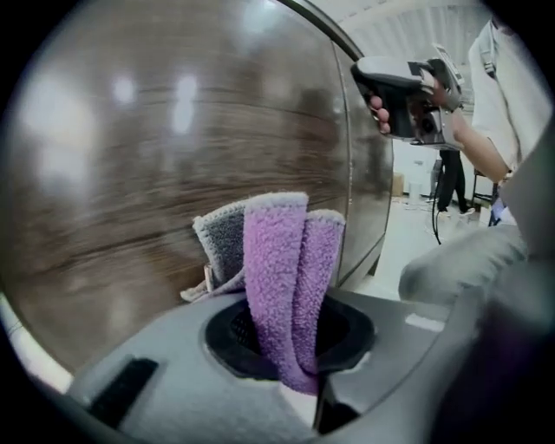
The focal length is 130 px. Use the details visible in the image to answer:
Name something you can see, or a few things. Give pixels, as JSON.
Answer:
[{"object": "cloth", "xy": [282, 278]}]

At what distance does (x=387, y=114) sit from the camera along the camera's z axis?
0.353ft
